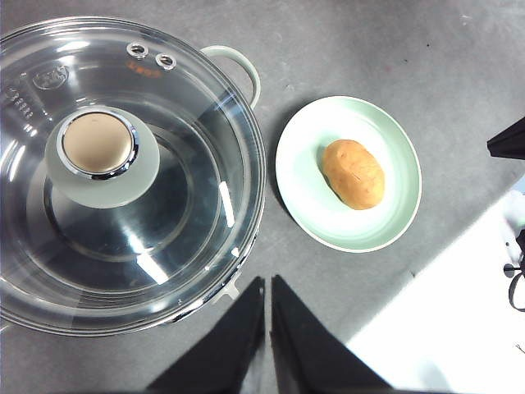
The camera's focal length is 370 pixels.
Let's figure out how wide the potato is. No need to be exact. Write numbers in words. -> six centimetres
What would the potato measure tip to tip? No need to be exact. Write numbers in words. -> nine centimetres
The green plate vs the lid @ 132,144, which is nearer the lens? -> the lid
